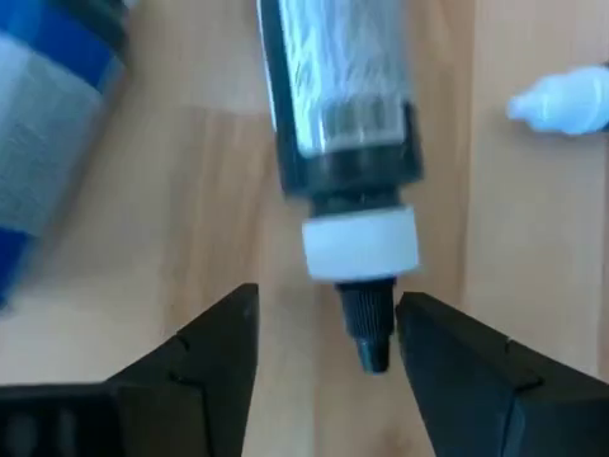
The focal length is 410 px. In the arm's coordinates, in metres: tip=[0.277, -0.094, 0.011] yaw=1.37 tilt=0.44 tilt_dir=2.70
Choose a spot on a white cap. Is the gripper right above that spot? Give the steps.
White cap: pixel (569, 103)
Spot straight below the gripper: (333, 305)
Error right in the picture ≈ 0.061 m
Error up in the picture ≈ 0.052 m
Picture right, in the arm's axes = (cos(yaw), sin(yaw)) = (cos(1.37), sin(1.37)) = (0.199, 0.980)
Picture up, in the arm's axes = (-sin(yaw), cos(yaw)) = (-0.980, 0.199)
Move = error right × picture right + error up × picture up = 0.061 × (0.199, 0.980) + 0.052 × (-0.980, 0.199) = (-0.039, 0.070) m
Goal = tip + move = (0.277, -0.094) + (-0.039, 0.070) = (0.238, -0.024) m
Distance to move = √((-0.039)² + 0.070²) = 0.080 m
Lined up (within 0.02 m)? 0.080 ≥ 0.02, so no
